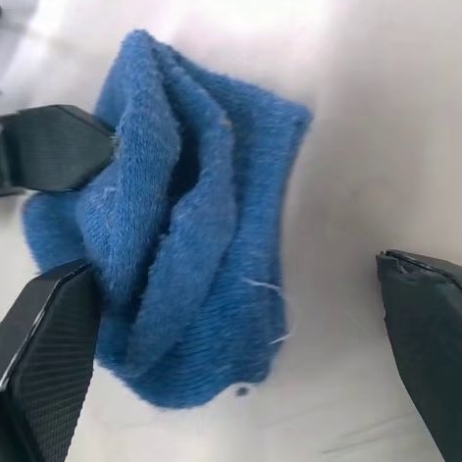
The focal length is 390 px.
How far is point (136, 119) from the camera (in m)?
0.087
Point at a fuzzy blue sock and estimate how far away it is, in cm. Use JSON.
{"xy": [177, 224], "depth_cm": 8.8}
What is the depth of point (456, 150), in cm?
9.4
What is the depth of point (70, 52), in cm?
17.4
